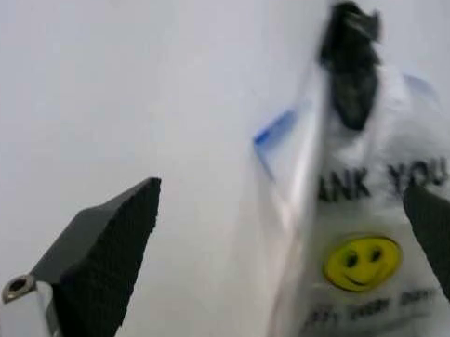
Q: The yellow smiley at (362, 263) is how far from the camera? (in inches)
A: 16.2 inches.
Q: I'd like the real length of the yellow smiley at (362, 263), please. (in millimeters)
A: 107 millimeters.
